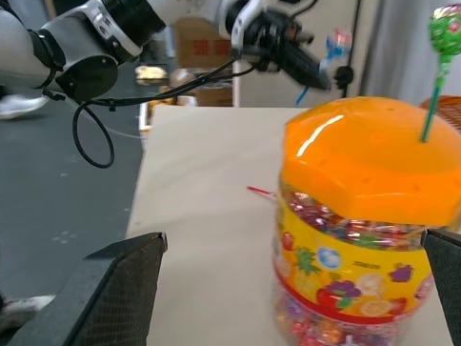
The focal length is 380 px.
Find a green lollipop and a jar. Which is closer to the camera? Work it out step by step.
Green lollipop: pixel (457, 24), depth ≈ 19.9 cm
Jar: pixel (353, 270), depth ≈ 24.9 cm
Compare the depths: 19.9 < 24.9
Closer to the camera: green lollipop
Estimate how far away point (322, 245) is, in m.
0.25
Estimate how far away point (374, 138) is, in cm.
23.0
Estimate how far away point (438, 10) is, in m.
0.20
